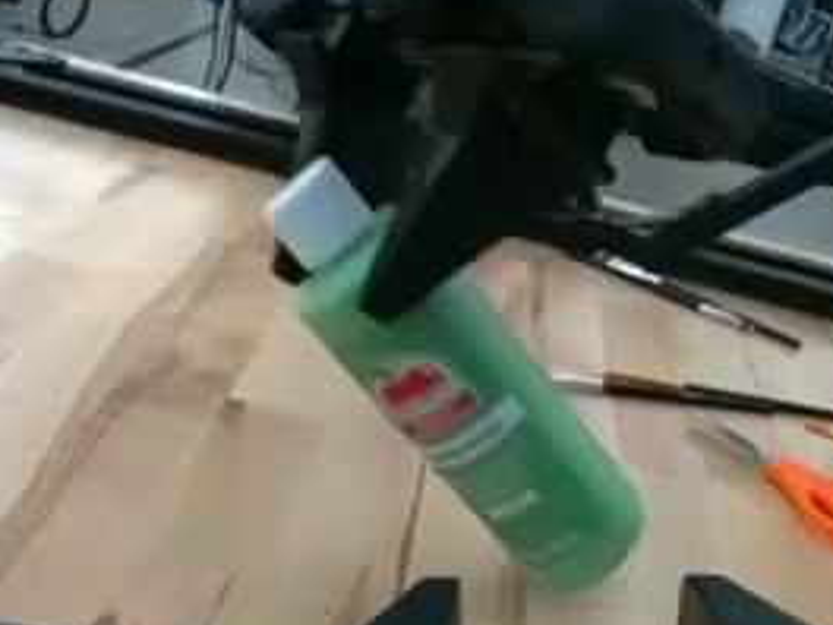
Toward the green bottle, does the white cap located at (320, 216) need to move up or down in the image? down
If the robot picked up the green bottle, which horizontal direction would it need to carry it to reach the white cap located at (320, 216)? left
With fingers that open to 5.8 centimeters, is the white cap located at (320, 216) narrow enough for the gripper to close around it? yes
